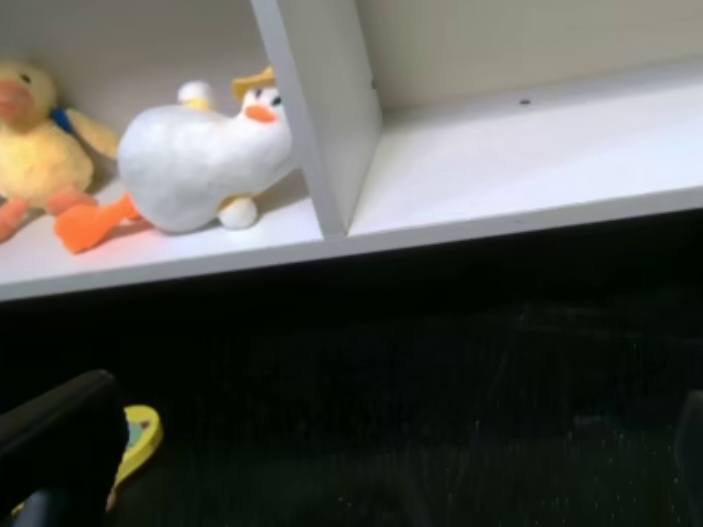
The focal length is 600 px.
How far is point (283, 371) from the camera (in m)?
0.368
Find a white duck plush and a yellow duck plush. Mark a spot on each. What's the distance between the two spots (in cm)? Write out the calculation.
White duck plush: at (203, 165), depth ~ 33.5 cm
Yellow duck plush: at (13, 144), depth ~ 42.3 cm
Difference in the image plane ~ 16.8 cm
Depth difference = 42.3 - 33.5 = 8.8 cm
Total distance = sqrt(difference in the image plane**2 + depth difference**2) = sqrt(16.8**2 + 8.8**2) = 19.0 cm
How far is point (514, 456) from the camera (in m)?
0.282
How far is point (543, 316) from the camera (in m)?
0.361
